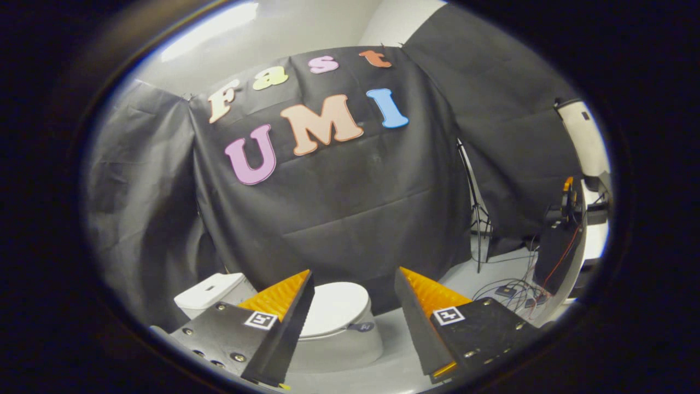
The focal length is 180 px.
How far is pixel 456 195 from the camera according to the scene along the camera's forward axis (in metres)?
0.90

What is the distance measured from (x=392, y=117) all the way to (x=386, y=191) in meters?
0.47

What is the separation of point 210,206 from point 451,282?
57.35 inches

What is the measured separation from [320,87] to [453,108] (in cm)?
82.9

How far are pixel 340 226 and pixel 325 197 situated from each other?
0.563ft

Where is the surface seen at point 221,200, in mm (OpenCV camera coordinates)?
(-741, -27, 801)

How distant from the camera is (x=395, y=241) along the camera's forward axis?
2.754 ft

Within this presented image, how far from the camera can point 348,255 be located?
837mm

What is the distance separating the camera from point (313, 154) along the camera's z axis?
0.82 m

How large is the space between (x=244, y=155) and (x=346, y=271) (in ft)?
2.89

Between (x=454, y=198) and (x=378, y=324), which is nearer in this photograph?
(x=378, y=324)

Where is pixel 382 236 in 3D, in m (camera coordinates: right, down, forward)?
(0.135, 0.176, 0.842)

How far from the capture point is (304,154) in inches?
32.04

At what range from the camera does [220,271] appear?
2.238ft

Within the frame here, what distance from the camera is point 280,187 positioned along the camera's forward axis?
2.698 ft

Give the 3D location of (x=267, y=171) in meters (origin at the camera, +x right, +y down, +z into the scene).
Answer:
(-0.438, -0.188, 0.814)

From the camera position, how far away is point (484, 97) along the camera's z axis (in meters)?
0.65

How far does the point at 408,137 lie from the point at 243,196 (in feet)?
3.07

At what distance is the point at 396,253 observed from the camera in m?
0.84
